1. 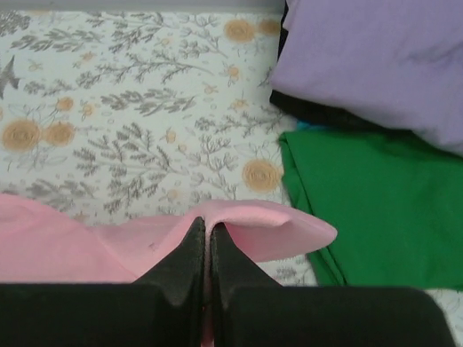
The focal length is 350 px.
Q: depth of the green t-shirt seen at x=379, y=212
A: Roughly 357mm
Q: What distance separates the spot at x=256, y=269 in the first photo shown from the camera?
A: Roughly 90mm
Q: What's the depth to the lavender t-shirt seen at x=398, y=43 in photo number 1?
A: Roughly 340mm
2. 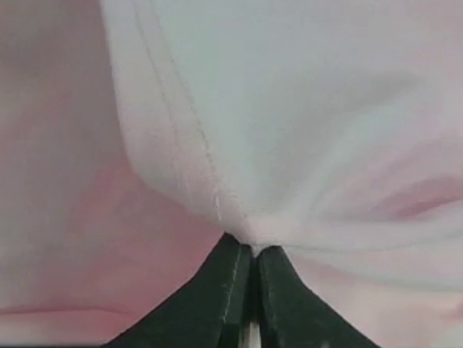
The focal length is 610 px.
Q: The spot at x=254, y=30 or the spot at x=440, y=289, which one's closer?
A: The spot at x=254, y=30
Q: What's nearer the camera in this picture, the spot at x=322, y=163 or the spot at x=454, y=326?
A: The spot at x=322, y=163
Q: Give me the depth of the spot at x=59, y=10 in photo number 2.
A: Roughly 223mm
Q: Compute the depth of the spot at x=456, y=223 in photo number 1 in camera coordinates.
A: Roughly 366mm
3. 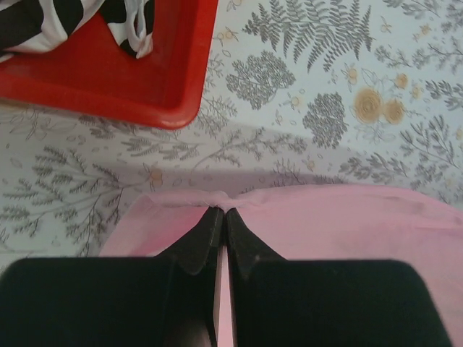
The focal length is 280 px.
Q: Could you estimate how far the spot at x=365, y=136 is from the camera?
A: Roughly 336mm
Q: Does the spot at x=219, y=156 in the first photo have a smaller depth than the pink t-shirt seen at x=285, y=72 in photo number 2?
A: No
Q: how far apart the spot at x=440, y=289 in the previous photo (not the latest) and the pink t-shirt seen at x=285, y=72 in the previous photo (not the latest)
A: Roughly 148mm
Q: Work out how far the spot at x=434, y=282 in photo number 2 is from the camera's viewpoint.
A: Roughly 309mm
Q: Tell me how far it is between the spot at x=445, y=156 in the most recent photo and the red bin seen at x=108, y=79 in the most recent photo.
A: Roughly 426mm
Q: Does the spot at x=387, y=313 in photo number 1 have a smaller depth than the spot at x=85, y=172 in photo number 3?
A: Yes
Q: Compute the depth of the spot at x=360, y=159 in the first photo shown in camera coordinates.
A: Roughly 376mm
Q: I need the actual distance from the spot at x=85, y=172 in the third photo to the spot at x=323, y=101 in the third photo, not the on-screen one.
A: Roughly 254mm
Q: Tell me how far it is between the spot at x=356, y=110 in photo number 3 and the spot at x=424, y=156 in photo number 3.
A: Roughly 128mm
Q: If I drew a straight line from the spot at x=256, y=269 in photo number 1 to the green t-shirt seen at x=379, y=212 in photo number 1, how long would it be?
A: Roughly 302mm
